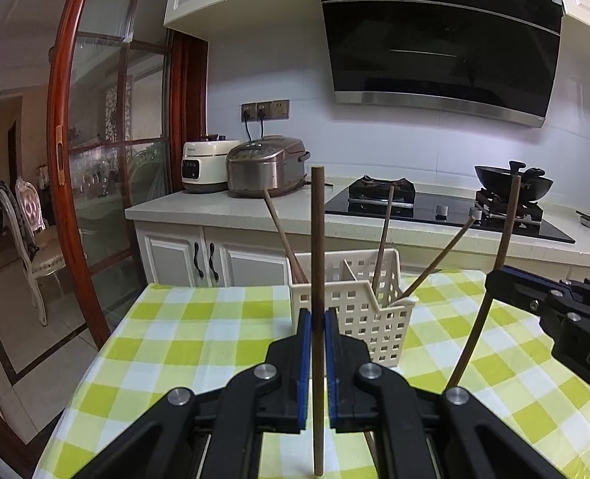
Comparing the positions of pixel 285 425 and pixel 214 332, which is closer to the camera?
pixel 285 425

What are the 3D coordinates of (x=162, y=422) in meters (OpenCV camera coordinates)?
(-0.036, 0.047, 0.055)

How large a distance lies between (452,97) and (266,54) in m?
0.88

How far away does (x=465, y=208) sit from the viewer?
808mm

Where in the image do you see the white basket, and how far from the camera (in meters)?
(365, 327), 0.310 meters

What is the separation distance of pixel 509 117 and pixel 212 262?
1262mm

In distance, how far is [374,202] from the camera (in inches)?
33.28

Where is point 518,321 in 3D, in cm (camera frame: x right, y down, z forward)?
(42.2, 15.5, 39.2)

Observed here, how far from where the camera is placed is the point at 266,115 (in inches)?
49.70

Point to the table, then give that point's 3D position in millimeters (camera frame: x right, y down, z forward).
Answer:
(183, 359), at (-169, 175, 368)

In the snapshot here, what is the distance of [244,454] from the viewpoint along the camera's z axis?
48mm

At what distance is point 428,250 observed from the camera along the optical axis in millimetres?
631

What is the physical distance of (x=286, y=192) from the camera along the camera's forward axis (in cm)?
104.1

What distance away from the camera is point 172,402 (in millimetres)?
64

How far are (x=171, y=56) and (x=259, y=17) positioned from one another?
519 mm

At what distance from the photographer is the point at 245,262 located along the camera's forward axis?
0.85 m

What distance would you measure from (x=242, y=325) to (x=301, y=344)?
0.39 meters

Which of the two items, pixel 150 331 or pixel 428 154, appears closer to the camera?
pixel 150 331

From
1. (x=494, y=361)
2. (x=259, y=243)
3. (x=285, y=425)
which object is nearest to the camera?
(x=285, y=425)
